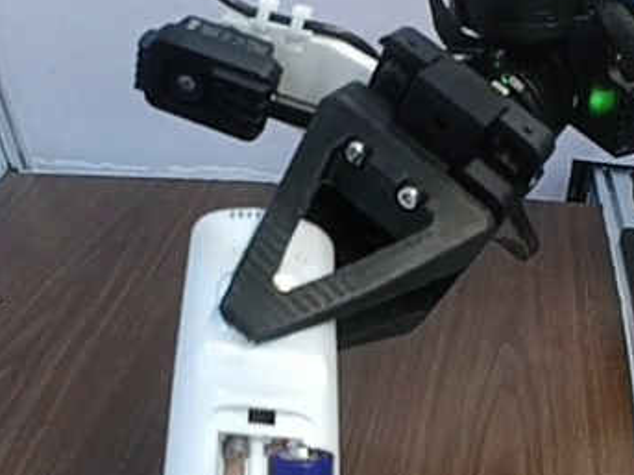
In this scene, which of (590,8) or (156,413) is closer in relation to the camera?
(590,8)

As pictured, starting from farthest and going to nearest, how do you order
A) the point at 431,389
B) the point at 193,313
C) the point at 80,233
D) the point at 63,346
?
the point at 80,233
the point at 63,346
the point at 431,389
the point at 193,313

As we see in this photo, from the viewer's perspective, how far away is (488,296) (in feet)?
1.557

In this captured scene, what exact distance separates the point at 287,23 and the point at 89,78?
55.5 cm

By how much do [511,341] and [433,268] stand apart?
289mm

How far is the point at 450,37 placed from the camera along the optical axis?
0.786 ft

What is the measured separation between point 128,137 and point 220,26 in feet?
1.793

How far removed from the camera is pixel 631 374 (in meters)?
0.392

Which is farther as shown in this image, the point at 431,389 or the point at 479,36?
the point at 431,389

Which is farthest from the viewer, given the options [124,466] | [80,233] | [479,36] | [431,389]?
[80,233]

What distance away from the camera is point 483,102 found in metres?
0.178

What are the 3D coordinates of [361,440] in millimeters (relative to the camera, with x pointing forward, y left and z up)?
(377, -29, -128)

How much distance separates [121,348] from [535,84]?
14.21 inches

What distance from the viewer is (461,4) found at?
22.9cm

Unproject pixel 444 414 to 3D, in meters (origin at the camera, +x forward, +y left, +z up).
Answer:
(0.386, -0.083, -0.115)

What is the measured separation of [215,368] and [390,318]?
68 millimetres

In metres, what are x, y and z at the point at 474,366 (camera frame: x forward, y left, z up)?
(0.418, -0.110, -0.090)

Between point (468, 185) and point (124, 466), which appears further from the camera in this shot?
point (124, 466)

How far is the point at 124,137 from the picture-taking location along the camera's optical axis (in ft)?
2.389

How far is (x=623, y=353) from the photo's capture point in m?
0.408

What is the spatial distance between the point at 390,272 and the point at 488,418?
0.255 metres

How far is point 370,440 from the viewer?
377 mm

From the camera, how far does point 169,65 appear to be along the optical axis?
21.5 cm
